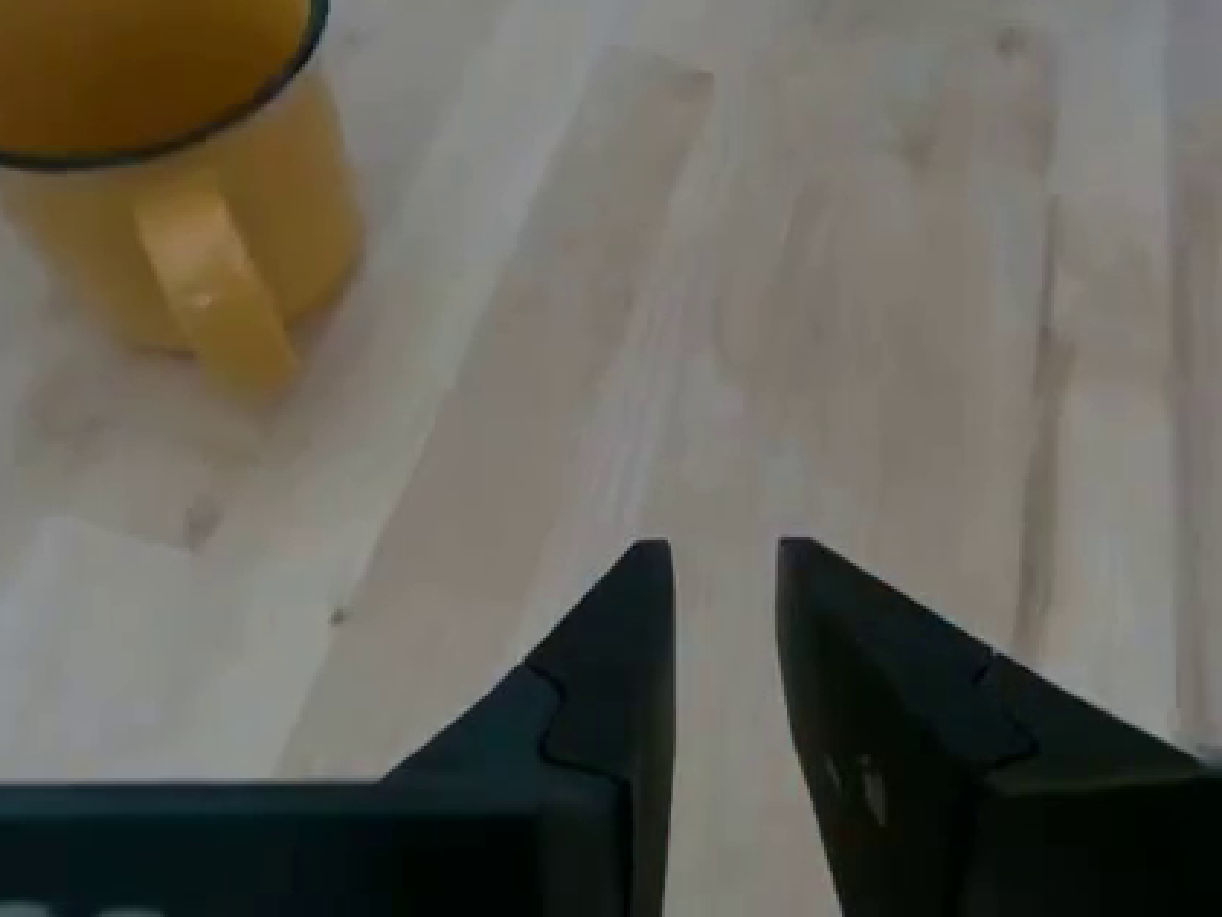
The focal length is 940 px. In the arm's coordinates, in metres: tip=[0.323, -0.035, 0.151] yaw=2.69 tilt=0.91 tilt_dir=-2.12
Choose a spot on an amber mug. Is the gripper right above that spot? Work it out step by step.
Amber mug: at (97, 36)
Where the gripper would land: (601, 799)
Gap right in the picture ≈ -0.167 m
Gap up in the picture ≈ 0.212 m
Picture right, in the arm's axes = (cos(yaw), sin(yaw)) = (cos(2.69), sin(2.69)) = (-0.900, 0.436)
Picture up, in the arm's axes = (-sin(yaw), cos(yaw)) = (-0.436, -0.900)
Move = gap right × picture right + gap up × picture up = -0.167 × (-0.900, 0.436) + 0.212 × (-0.436, -0.900) = (0.058, -0.264) m
New position = tip + move = (0.323, -0.035) + (0.058, -0.264) = (0.381, -0.299) m
Length of the move = √(0.058² + (-0.264)²) = 0.270 m
Lined up (within 0.02 m)? 0.270 ≥ 0.02, so no
